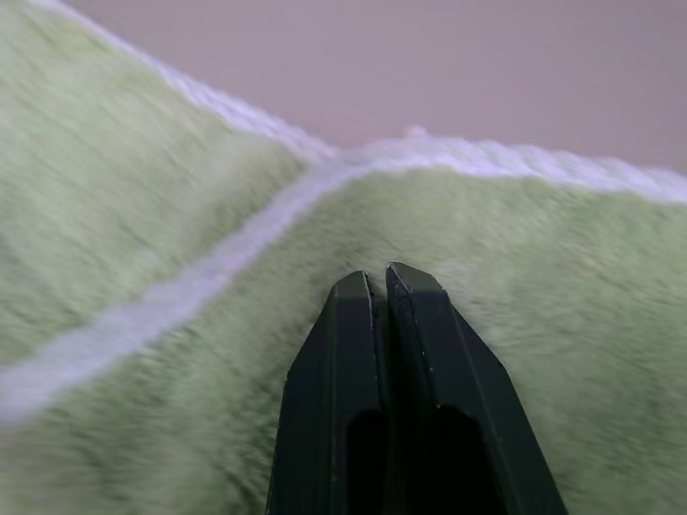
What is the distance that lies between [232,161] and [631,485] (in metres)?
0.107

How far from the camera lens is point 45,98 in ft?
0.395

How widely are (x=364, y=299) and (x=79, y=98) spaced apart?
10.6 centimetres

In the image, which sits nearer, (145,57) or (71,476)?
(71,476)

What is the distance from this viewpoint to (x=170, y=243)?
0.101 m

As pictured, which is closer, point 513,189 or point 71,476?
point 71,476

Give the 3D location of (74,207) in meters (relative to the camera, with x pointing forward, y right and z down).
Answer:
(0.105, -0.066, -0.013)

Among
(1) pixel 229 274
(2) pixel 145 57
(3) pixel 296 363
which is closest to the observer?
(3) pixel 296 363

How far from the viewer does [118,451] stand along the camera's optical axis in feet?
0.241

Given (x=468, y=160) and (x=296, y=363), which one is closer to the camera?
(x=296, y=363)

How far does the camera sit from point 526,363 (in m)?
0.082

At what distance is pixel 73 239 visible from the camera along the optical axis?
10.1cm

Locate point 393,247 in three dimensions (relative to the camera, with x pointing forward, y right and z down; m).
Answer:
(0.096, 0.013, -0.002)

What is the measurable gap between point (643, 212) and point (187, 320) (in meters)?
0.102

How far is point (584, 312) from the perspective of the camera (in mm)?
86

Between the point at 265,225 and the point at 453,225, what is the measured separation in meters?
0.043

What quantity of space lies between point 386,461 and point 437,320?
0.023 meters

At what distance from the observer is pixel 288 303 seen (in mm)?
89

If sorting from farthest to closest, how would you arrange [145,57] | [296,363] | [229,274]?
1. [145,57]
2. [229,274]
3. [296,363]

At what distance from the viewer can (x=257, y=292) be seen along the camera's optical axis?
9.0 cm

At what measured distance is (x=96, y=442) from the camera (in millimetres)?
74

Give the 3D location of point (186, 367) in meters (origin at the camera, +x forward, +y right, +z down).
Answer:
(0.082, -0.029, 0.021)

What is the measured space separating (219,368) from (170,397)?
0.033 feet
